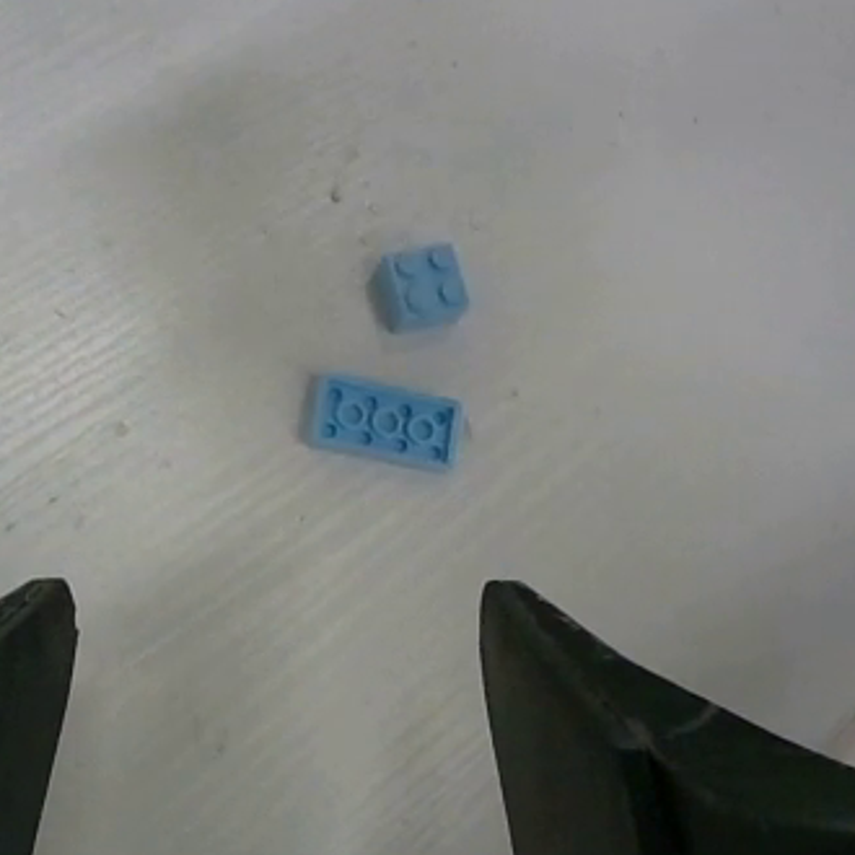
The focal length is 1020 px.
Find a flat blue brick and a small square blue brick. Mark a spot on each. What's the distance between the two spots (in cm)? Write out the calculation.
Flat blue brick: pixel (382, 418), depth ~ 21.9 cm
Small square blue brick: pixel (423, 288), depth ~ 21.7 cm
Offset in the image plane ~ 2.9 cm
Depth offset = 21.9 - 21.7 = 0.2 cm
Distance = sqrt(offset in the image plane**2 + depth offset**2) = sqrt(2.9**2 + 0.2**2) = 2.9 cm
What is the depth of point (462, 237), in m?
0.234
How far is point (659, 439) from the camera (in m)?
0.236
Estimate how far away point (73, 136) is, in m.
0.217
